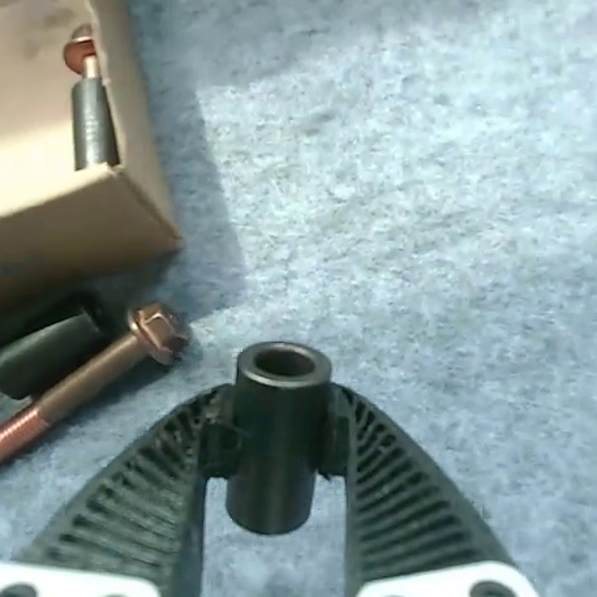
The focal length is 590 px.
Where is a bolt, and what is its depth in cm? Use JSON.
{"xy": [74, 394], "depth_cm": 17.4}
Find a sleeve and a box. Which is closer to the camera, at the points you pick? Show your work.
Sleeve: pixel (275, 433), depth: about 10.7 cm
Box: pixel (8, 224), depth: about 14.8 cm
Depths: 10.7 < 14.8
Answer: sleeve
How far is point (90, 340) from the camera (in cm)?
17.5
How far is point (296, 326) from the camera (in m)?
0.180
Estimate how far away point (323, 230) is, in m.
0.187
